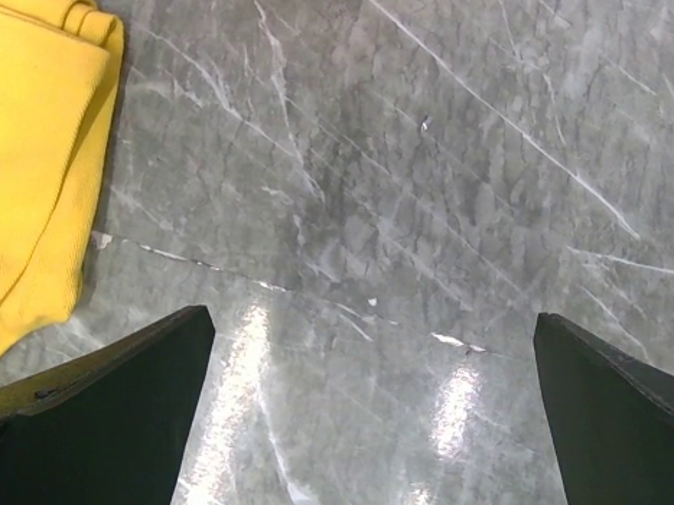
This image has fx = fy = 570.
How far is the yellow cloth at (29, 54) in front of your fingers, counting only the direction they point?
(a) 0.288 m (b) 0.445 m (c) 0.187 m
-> (c)
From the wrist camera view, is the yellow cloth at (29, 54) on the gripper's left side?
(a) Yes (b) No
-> (a)
